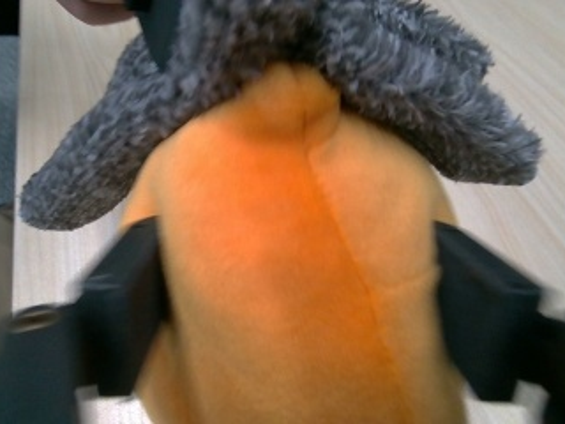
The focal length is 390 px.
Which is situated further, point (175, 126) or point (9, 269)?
point (9, 269)

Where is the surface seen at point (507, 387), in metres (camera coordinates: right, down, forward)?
(0.038, 0.030, 0.068)

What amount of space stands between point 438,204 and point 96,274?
71 mm

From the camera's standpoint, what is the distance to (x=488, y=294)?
0.219 ft

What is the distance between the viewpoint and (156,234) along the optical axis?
0.250ft

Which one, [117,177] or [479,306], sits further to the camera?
[117,177]

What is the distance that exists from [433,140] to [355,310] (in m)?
0.043

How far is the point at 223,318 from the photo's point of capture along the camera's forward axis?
0.071 m

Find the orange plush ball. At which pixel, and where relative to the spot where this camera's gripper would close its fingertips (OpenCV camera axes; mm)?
[293,292], offset (2, 8, -40)

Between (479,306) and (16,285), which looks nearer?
(479,306)

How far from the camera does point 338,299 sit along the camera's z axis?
74 millimetres

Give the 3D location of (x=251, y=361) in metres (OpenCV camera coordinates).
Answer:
(-0.006, 0.027, 0.070)

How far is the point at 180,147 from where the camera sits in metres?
0.088

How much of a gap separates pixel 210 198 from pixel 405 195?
0.041 metres

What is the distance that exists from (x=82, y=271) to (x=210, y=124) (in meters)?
0.148

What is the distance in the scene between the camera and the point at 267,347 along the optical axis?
70 millimetres

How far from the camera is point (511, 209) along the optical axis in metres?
0.236

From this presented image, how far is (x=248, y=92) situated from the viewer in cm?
8.4
